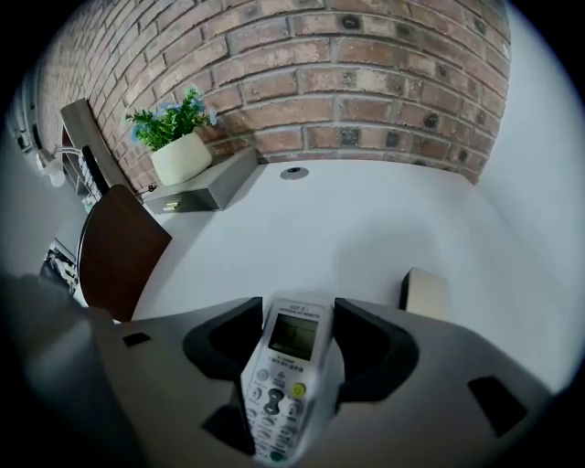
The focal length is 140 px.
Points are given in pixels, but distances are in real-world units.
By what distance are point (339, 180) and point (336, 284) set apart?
0.612ft

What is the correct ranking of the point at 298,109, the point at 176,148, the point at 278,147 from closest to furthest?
1. the point at 176,148
2. the point at 298,109
3. the point at 278,147

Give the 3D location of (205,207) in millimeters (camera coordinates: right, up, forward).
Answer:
(-159, 45, 217)

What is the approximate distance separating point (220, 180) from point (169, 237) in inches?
5.21

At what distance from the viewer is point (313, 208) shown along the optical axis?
19.2 centimetres

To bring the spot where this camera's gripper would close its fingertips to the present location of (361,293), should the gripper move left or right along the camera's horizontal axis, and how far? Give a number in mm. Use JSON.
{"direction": "right", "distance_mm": 67}

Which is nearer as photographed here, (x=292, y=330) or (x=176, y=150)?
(x=292, y=330)

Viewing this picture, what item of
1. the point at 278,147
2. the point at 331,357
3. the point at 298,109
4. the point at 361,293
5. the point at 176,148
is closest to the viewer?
the point at 331,357

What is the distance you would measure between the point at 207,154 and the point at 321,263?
0.302m

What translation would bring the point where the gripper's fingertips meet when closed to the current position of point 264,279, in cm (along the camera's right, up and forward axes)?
(-2.4, 0.6, 2.7)

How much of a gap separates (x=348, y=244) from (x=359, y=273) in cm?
3.5

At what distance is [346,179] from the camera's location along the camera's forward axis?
23.4 centimetres

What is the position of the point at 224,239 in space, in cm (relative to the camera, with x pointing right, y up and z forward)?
(-9.6, -0.8, 17.6)

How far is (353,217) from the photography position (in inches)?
6.81

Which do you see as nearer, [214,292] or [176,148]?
[214,292]

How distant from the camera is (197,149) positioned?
21.2 cm

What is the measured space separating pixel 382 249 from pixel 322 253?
6.8 cm

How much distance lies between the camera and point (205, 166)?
0.236 m

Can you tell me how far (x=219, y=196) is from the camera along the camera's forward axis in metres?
0.209

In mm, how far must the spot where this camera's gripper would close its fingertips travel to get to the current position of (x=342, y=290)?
51

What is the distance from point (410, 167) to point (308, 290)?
35.8cm

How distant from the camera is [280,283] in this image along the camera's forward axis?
0.129m

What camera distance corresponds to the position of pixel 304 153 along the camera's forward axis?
0.298 m

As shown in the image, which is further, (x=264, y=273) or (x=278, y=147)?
(x=278, y=147)

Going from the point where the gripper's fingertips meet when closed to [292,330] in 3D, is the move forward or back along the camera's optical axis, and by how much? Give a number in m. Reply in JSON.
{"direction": "back", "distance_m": 0.024}

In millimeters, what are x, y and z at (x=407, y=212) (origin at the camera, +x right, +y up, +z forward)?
(162, 30, 166)

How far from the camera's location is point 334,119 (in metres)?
0.231
